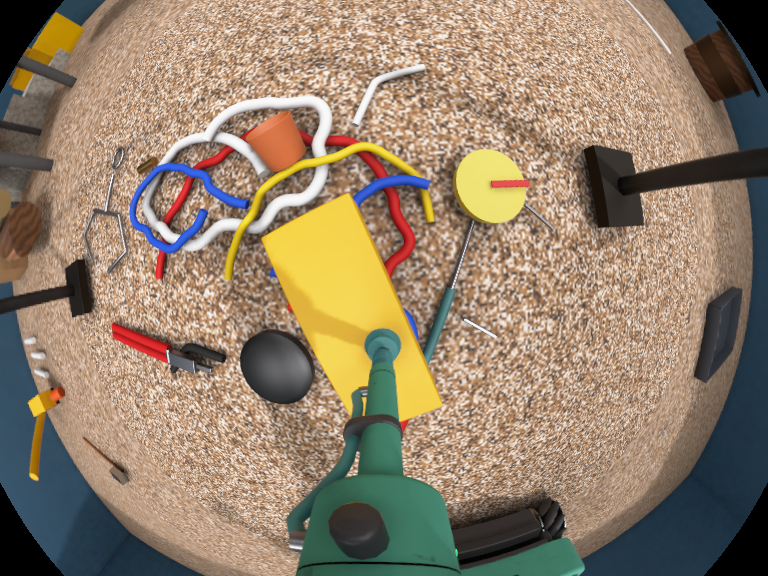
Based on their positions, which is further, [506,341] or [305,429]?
[305,429]

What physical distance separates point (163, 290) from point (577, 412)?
859mm

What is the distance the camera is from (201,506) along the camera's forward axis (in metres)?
0.460

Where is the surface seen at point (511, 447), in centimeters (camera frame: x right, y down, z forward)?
(25.3, 31.6, 40.3)

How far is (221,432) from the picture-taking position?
1.322 feet

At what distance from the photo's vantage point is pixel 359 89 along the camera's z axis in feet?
1.037

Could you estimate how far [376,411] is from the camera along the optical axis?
0.114 metres

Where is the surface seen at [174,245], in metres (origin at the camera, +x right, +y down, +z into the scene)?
(-0.311, -0.063, 0.294)

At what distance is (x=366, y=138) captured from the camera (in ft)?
1.079

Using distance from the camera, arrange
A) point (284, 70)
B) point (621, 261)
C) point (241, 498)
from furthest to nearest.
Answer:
point (241, 498)
point (621, 261)
point (284, 70)

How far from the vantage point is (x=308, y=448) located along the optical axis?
402 millimetres

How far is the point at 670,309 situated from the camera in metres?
0.364

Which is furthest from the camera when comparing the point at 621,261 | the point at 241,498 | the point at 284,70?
the point at 241,498

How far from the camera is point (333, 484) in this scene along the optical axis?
0.198 feet

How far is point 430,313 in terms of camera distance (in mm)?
364

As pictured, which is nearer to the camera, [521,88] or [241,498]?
[521,88]

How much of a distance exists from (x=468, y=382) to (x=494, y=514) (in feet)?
1.502

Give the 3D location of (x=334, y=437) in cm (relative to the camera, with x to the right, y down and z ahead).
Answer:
(-8.7, 26.2, 39.7)

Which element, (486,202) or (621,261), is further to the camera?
(621,261)

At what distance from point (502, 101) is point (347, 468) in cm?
48.7

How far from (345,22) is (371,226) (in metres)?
0.407

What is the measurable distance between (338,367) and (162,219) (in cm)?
43.1

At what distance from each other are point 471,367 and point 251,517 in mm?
726
